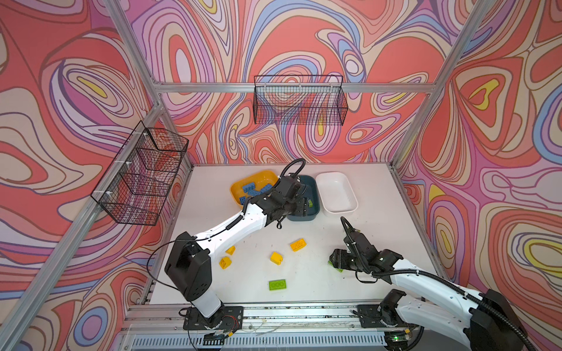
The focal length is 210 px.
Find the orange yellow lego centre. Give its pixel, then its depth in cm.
(296, 246), 91.6 cm
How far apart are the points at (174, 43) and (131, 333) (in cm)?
104.3
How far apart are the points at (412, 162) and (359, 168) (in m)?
0.267
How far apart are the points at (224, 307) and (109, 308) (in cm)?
36.7
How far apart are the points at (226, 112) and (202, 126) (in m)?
0.154
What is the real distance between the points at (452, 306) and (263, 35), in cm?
100.0
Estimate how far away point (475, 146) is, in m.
0.751
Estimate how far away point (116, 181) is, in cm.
67.7
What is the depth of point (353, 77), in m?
0.934
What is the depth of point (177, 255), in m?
0.453
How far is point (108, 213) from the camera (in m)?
0.651
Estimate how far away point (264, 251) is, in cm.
89.7
